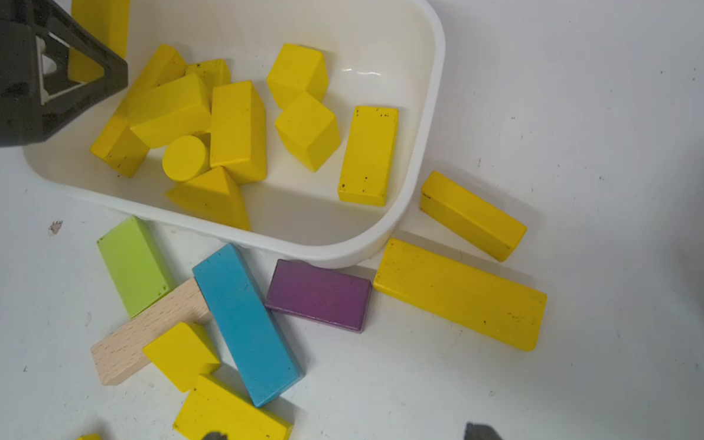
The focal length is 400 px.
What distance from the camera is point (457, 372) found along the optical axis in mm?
232

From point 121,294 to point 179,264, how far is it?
39 millimetres

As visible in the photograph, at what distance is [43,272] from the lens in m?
0.264

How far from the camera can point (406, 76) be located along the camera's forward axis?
281 millimetres

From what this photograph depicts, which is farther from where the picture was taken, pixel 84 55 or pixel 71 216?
pixel 71 216

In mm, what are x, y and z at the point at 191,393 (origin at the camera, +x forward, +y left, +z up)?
(219, 92, -93)

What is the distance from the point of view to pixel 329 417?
227mm

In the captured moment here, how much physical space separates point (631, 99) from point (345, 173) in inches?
7.84

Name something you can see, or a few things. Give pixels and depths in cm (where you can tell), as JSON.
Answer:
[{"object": "white bin", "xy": [431, 54], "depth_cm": 23.5}, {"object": "yellow brick", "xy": [235, 429]}]

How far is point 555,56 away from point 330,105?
0.165 m

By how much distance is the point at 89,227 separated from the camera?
0.896 feet

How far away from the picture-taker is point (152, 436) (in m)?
0.227

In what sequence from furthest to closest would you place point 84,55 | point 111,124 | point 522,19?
point 522,19 → point 111,124 → point 84,55

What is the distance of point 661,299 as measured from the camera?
24.1 centimetres

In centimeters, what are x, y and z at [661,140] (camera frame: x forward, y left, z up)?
(27.5, -19.6, 4.8)

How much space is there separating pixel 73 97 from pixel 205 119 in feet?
0.281

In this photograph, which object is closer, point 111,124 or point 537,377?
point 537,377

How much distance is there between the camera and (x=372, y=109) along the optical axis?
10.81 inches
